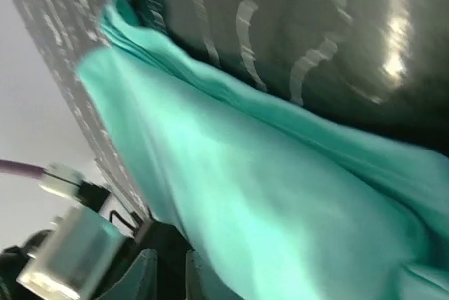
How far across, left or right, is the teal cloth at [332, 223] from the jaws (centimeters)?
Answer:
5.1 to the right
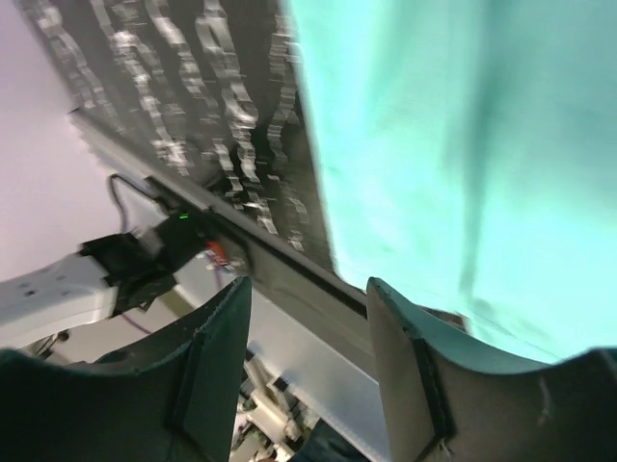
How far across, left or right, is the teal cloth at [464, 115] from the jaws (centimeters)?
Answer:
6.1 to the right
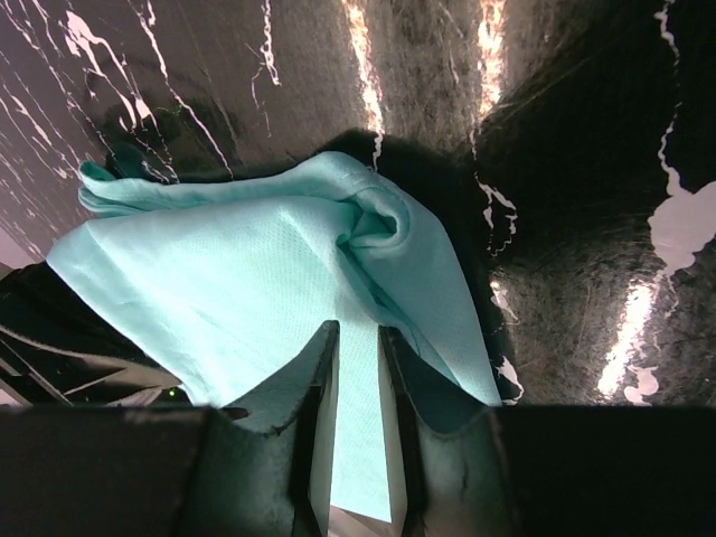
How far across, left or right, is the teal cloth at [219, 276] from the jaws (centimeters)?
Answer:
5.5 to the left
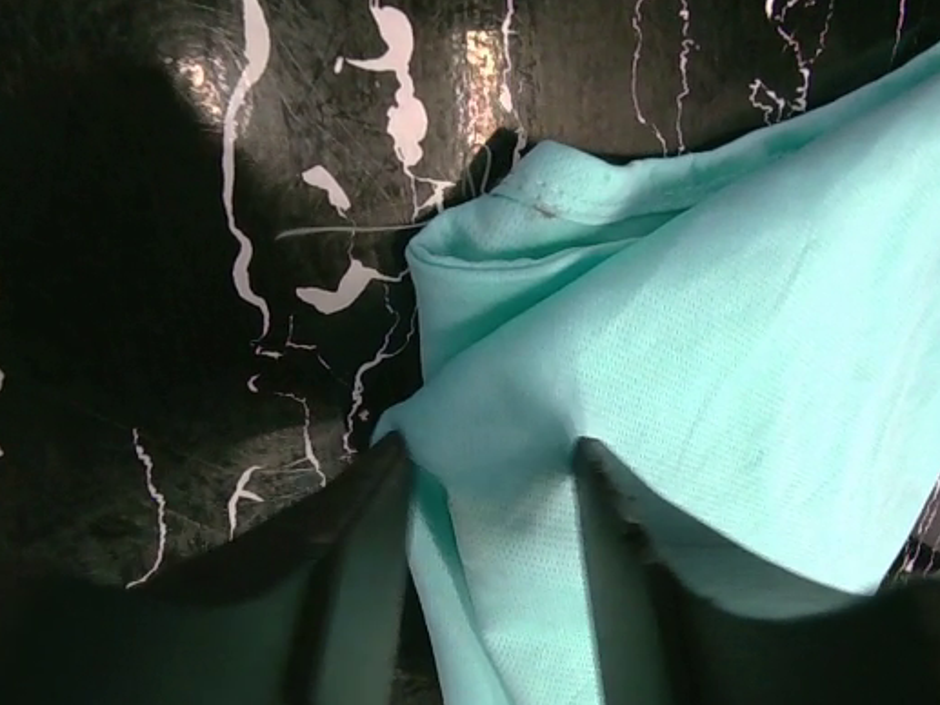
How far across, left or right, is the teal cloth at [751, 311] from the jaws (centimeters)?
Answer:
6.3 to the right
